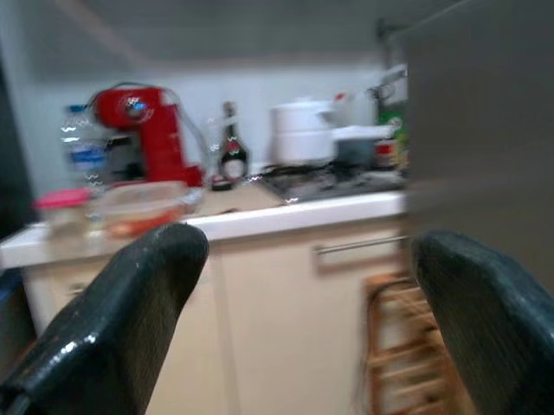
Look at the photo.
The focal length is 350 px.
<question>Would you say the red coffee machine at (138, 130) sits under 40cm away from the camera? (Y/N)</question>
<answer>N.</answer>
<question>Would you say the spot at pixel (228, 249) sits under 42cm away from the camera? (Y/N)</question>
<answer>N.</answer>
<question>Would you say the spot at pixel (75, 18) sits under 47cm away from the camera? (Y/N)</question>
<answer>N.</answer>
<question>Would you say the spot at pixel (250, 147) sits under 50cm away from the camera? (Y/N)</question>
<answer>N.</answer>
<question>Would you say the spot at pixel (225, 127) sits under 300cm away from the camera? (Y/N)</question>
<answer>Y.</answer>
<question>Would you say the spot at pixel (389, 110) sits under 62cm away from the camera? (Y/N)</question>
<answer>N.</answer>
